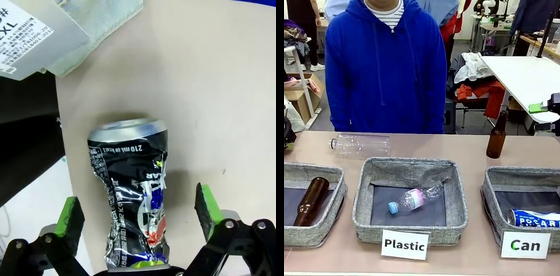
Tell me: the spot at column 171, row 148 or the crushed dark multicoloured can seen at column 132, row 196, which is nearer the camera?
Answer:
crushed dark multicoloured can seen at column 132, row 196
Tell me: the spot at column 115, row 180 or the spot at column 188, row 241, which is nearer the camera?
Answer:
spot at column 115, row 180
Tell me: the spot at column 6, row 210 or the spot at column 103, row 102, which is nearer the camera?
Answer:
spot at column 103, row 102
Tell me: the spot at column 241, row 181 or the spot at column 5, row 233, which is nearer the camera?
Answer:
spot at column 241, row 181
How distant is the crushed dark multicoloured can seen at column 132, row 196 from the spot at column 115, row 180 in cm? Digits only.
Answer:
1.4
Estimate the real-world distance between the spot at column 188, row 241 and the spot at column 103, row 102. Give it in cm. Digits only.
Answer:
14.9
